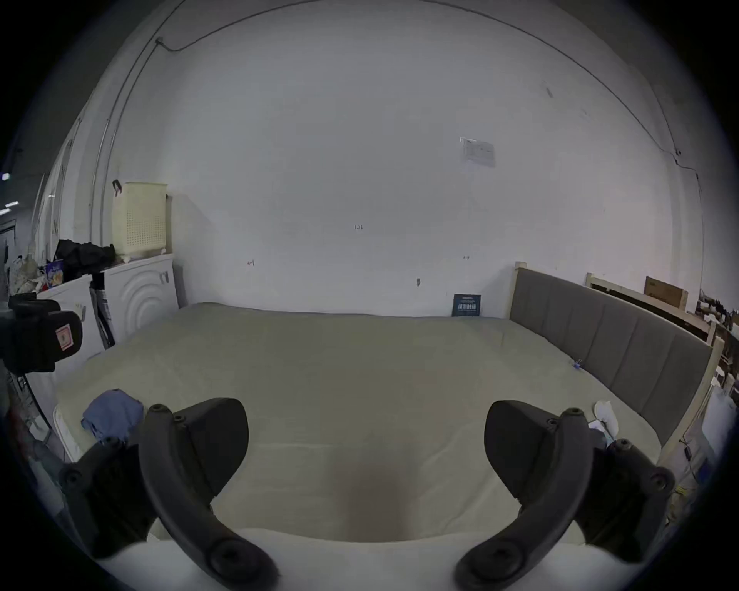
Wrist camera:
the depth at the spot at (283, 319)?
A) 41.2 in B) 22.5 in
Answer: A
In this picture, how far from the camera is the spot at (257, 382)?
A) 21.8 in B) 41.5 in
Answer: A
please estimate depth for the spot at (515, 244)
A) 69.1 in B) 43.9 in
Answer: B
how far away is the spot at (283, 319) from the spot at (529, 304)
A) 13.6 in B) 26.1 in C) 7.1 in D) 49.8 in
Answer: D
